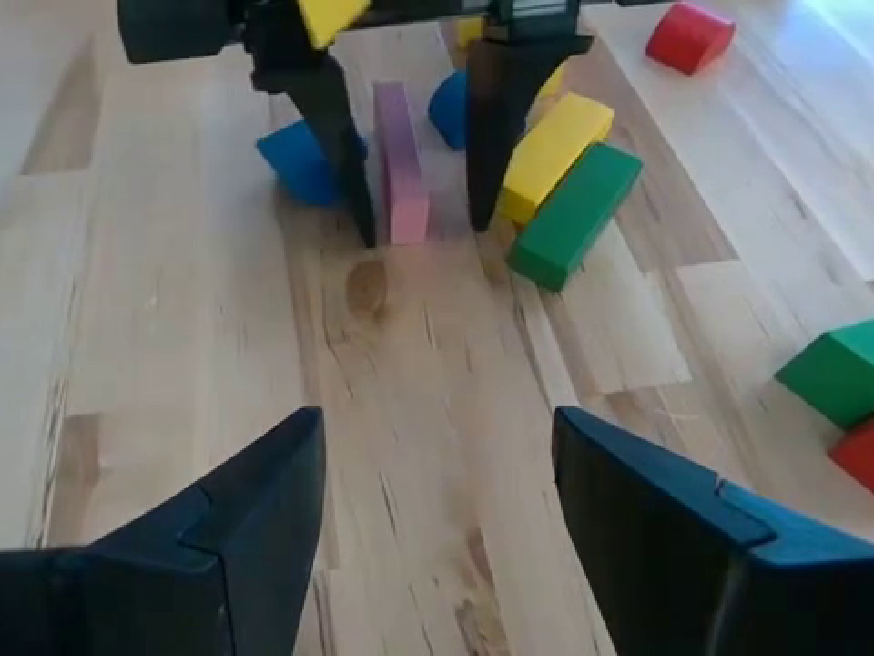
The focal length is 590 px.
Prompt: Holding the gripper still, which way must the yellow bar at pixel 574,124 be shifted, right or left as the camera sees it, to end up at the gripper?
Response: left

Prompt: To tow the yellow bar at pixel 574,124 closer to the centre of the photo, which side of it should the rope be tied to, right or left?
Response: left

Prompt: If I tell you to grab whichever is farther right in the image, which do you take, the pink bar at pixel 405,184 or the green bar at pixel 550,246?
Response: the green bar

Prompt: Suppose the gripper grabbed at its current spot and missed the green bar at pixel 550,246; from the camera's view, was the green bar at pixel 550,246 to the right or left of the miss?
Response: right

